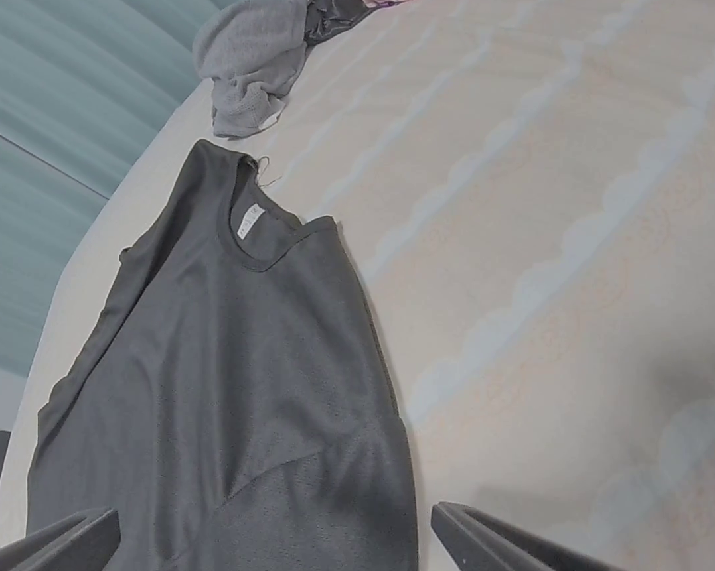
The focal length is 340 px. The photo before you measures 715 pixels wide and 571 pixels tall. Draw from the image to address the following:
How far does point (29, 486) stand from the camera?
12.91 inches

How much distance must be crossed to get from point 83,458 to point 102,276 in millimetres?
423

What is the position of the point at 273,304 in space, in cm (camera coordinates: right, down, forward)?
(-5.2, 1.2, 21.3)

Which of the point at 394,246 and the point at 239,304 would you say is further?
the point at 239,304

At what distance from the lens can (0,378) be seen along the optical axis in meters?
1.516

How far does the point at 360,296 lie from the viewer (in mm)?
183

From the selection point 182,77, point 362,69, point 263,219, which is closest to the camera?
point 263,219

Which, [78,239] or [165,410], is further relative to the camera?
[78,239]

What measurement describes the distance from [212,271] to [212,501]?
186 mm

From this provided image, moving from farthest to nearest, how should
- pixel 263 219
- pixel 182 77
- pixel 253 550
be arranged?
pixel 182 77 > pixel 263 219 > pixel 253 550

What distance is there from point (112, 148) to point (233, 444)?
1.672m

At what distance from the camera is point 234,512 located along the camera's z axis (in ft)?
0.460

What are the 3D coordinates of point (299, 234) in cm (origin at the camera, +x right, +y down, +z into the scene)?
(-3.8, -3.4, 22.8)

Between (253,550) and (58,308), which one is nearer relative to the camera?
(253,550)

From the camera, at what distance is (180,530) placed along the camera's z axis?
152 mm

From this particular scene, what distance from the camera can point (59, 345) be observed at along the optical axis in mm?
576

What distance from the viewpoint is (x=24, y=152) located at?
41.67 inches

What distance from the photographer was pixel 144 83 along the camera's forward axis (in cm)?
119.4

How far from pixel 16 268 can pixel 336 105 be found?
6.793ft

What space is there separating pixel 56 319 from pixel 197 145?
2.719ft

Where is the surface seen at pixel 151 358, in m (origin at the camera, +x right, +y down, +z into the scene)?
(-0.186, 0.063, 0.270)

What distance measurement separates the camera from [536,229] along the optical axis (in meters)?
0.151

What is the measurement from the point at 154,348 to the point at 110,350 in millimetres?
145
